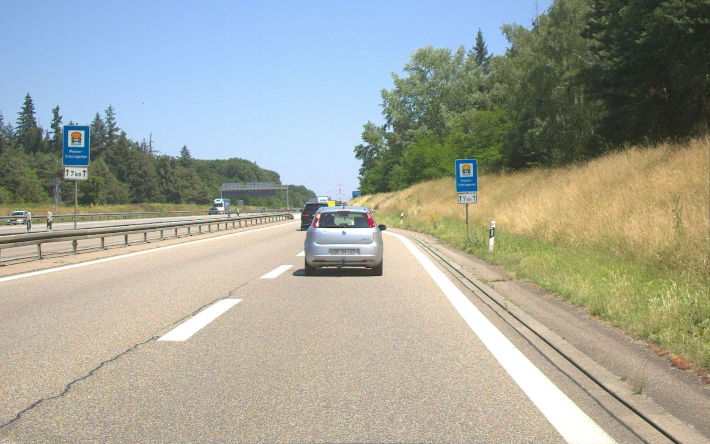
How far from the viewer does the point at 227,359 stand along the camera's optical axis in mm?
12583

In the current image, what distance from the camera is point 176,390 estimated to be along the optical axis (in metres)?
10.4

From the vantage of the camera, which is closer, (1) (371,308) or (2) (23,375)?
(2) (23,375)

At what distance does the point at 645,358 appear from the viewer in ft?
40.0

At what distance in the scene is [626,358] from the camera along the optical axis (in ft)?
40.6

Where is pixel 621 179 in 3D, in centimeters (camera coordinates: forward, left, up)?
(3894, -827, 116)

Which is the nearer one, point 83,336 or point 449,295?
point 83,336

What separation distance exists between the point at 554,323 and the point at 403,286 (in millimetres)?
7315

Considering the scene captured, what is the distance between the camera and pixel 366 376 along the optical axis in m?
11.2

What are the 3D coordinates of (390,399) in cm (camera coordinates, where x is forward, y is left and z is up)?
(995, -30, -142)

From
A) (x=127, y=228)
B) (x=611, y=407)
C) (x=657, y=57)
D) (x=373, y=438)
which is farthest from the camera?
(x=657, y=57)

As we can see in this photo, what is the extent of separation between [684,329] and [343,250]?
498 inches

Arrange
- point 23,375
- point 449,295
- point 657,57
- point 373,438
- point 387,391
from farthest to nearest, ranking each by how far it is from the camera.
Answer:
point 657,57 > point 449,295 > point 23,375 > point 387,391 > point 373,438

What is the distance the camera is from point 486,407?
9.54m

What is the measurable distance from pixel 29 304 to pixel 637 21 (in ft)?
177

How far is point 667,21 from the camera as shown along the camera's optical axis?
52867 mm

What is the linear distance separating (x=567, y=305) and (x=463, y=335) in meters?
4.09

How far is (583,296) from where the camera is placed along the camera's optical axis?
18.5 meters

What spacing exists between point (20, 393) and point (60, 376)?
1.00 m

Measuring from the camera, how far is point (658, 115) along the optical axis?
63726 mm

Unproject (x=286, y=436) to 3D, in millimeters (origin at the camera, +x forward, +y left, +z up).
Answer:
(8319, 438, -1430)

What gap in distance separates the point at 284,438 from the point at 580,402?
2671 mm

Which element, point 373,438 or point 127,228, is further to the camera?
point 127,228
